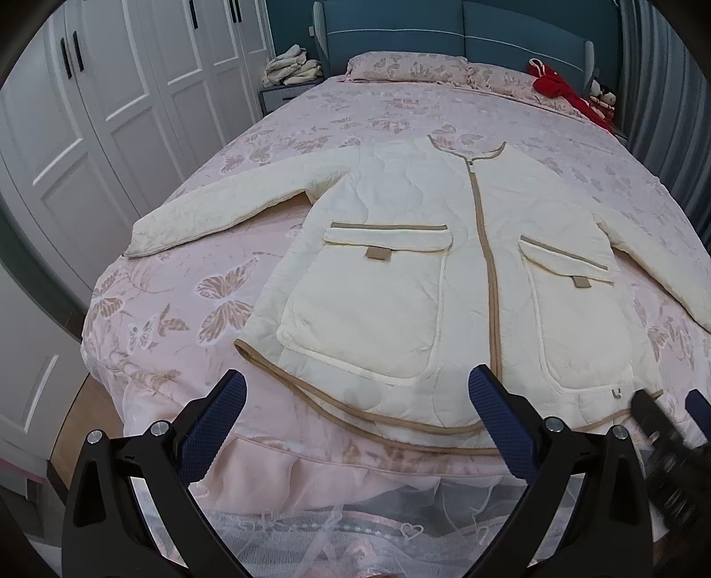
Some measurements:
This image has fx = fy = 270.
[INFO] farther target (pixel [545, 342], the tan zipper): the tan zipper
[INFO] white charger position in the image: no white charger in view
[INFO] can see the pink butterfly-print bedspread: yes
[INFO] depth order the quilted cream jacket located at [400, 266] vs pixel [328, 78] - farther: pixel [328, 78]
